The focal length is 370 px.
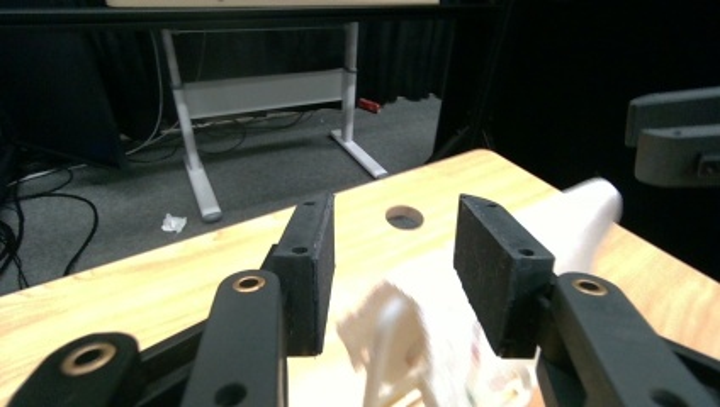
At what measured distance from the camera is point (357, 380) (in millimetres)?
301

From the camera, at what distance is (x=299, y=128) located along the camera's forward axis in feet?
6.71

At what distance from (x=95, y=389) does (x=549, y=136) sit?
4.798ft

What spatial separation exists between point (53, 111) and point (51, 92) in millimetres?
85

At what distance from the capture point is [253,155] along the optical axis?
1780 millimetres

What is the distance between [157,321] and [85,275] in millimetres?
103

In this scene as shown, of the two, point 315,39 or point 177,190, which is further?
point 315,39

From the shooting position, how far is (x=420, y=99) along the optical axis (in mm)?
2566

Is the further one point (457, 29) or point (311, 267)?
point (457, 29)

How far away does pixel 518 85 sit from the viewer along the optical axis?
4.561ft

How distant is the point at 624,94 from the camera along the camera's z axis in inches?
41.76

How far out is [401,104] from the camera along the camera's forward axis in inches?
97.04

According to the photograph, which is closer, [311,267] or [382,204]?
[311,267]

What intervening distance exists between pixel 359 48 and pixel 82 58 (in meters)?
1.38

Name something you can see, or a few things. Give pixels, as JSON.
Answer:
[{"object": "blurred cloth", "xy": [586, 217]}]

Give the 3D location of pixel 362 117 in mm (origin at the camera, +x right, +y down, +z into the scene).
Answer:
(12, -523, 2239)

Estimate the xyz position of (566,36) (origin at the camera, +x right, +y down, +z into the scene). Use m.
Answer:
(0.671, -0.547, 1.192)

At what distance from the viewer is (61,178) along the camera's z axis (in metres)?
1.52
